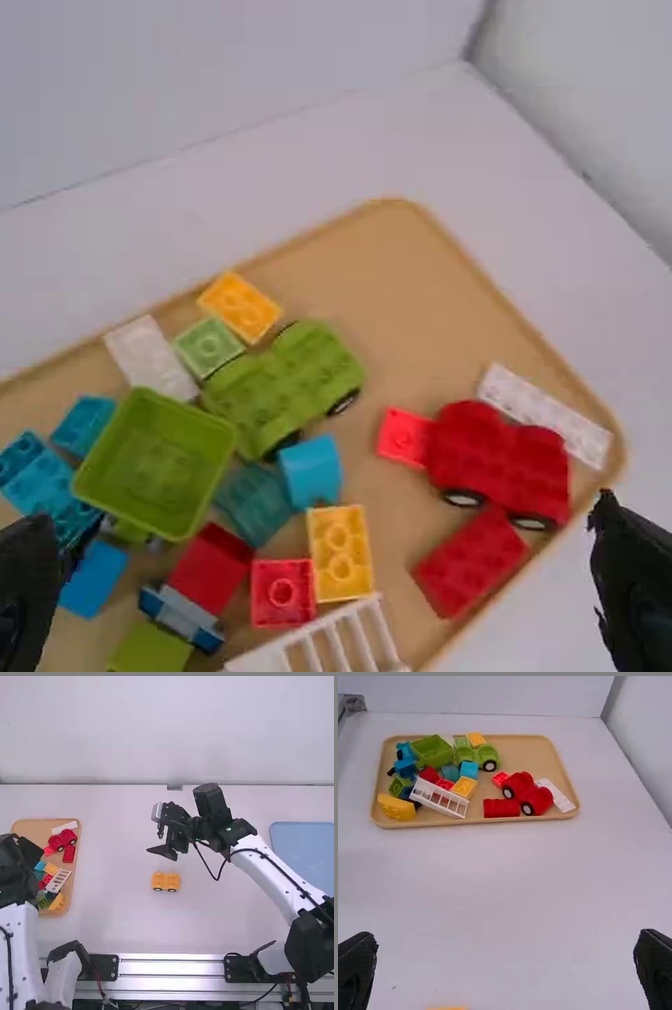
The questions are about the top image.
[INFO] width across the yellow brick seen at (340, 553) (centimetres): 3
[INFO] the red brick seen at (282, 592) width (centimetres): 3
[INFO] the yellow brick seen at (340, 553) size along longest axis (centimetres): 5
